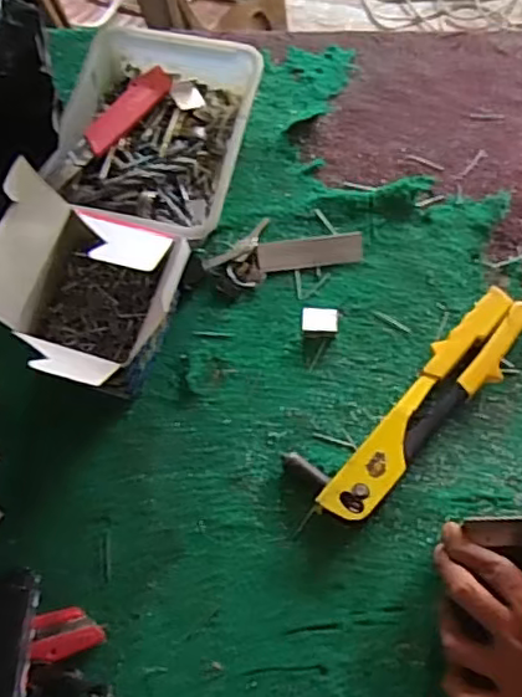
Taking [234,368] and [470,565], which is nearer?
[470,565]

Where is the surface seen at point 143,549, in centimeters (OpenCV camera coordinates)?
(-9.2, 15.8, 54.8)

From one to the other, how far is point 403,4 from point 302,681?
5.372 ft

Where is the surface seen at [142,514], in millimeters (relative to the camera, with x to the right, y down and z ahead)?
(-95, 133, 560)

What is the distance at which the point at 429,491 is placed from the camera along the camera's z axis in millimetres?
573

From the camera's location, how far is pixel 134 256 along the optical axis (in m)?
0.539

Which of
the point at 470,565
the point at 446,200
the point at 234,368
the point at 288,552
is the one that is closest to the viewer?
the point at 470,565

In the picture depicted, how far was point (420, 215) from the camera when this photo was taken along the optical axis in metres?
0.675

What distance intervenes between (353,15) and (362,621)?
5.068 feet

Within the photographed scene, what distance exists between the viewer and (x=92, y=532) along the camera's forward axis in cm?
55.3

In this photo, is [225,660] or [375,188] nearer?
[225,660]

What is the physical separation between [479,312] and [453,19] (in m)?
1.348

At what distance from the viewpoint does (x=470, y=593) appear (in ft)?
1.542

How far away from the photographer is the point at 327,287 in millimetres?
648

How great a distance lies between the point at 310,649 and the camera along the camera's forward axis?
521 mm

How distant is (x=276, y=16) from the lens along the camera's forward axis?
112.0cm

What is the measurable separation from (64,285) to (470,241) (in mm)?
366

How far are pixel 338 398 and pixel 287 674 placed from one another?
0.220m

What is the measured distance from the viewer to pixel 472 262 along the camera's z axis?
656 mm

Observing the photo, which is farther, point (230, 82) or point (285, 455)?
point (230, 82)

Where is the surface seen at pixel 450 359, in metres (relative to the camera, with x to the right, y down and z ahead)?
(0.156, 0.010, 0.597)

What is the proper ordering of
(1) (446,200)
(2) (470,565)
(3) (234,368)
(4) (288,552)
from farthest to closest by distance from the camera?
(1) (446,200) → (3) (234,368) → (4) (288,552) → (2) (470,565)

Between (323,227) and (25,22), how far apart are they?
0.996ft
